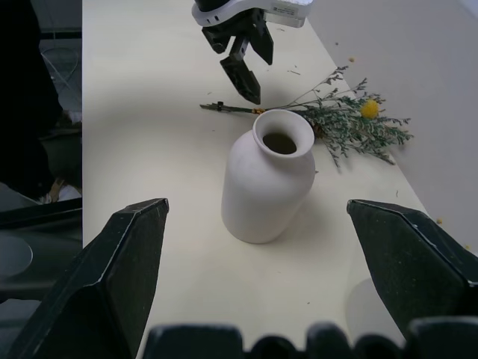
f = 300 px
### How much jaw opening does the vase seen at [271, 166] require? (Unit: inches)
2.9 in

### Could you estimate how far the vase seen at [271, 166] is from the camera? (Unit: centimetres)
22.9 cm

